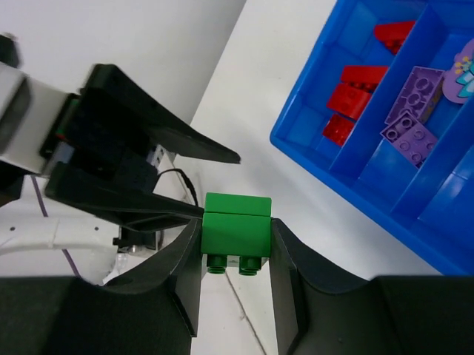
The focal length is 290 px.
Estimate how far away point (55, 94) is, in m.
0.192
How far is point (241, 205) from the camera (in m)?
0.136
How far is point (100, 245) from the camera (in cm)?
50.3
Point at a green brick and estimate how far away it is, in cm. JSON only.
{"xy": [218, 203], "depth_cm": 13.6}
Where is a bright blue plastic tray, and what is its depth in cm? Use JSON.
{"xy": [424, 205], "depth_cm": 28.3}
